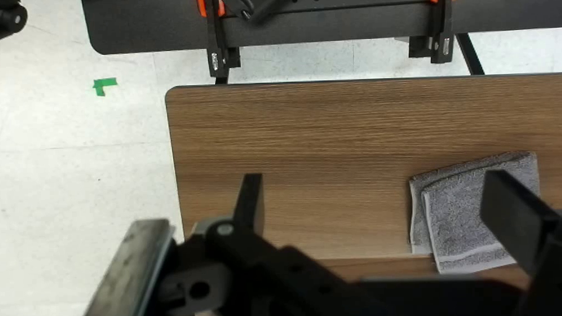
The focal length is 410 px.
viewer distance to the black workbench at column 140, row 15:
478 mm.
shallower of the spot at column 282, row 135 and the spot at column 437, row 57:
The spot at column 437, row 57.
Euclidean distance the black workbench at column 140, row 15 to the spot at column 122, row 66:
781 mm.
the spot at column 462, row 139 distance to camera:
580 mm.
